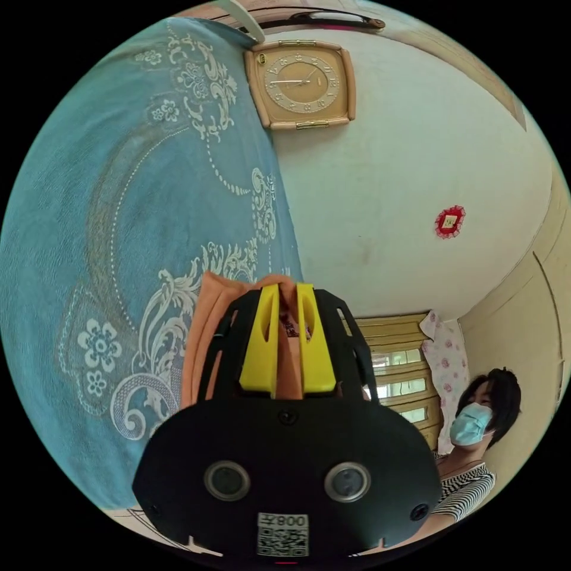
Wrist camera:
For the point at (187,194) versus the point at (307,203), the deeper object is the point at (307,203).
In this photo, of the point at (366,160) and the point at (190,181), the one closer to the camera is the point at (190,181).
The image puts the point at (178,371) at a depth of 16.7 centimeters.
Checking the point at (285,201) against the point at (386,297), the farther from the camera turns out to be the point at (386,297).
